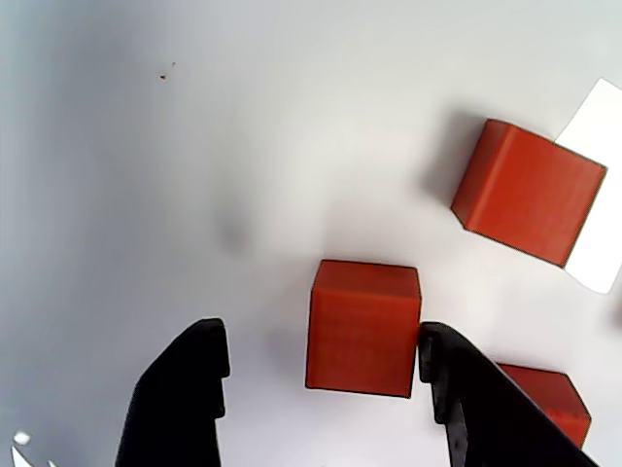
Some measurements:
### From where this photo was taken, how far away is the spot at pixel (528,180)? Tell me briefly.
Estimated at 0.093 m.

### Would you say the spot at pixel (40,109) lies more than 0.05 m from where the camera is?
Yes.

### How far back from the lens is the spot at pixel (562,197)? Answer in a sentence.
The camera is 0.092 m from the spot at pixel (562,197).

### Report the depth value at the spot at pixel (222,65). Answer in a sentence.
It's roughly 0.108 m from the lens.

### Could you estimate how far the spot at pixel (36,441) is from the camera? Tell me briefly.
Roughly 0.128 m from the viewpoint.

### Guess how far the spot at pixel (332,202) is from the lens. Answer in a sentence.
It's 0.112 m away.

